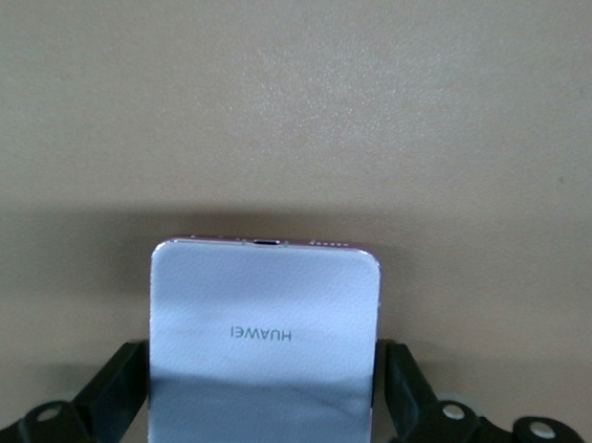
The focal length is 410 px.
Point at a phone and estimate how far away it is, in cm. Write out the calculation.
Position in the image: (263, 325)
Edge pixels: (150, 341), (374, 344)
Apparent span = sqrt((374 - 150)^2 + (344 - 341)^2) = 224 px
Physical span ≈ 7.2 cm
Depth = focal length * physical span / apparent span = 410 * 7.2 / 224 = 13.2 cm
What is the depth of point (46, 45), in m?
0.137
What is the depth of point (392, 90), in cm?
14.0
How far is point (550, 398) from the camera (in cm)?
14.8
